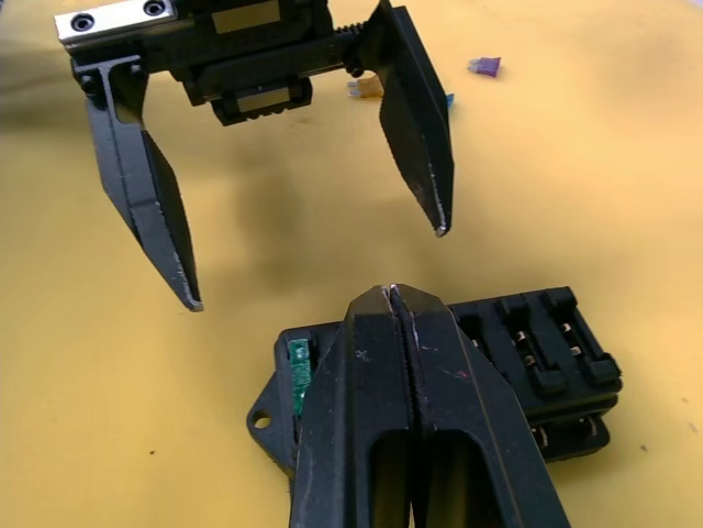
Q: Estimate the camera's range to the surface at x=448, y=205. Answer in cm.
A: 13.8 centimetres
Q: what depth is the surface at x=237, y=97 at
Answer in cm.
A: 15.0 centimetres
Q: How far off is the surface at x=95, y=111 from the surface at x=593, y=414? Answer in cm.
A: 16.6 centimetres
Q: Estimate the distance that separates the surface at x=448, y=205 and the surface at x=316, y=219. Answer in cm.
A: 6.4 centimetres
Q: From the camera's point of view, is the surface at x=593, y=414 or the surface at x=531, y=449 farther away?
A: the surface at x=593, y=414
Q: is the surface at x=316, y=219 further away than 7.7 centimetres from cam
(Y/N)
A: Y
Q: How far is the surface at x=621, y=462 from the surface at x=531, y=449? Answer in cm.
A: 9.4 centimetres
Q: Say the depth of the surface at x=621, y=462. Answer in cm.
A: 12.7 centimetres
